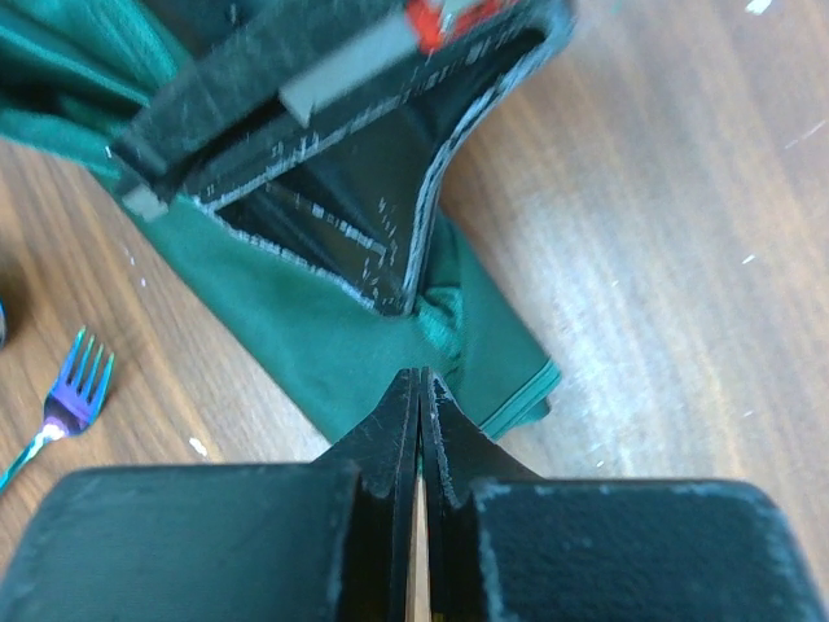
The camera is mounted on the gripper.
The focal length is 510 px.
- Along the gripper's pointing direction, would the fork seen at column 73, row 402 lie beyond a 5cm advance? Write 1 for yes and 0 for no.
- 0
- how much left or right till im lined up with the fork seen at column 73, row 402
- left: 151mm
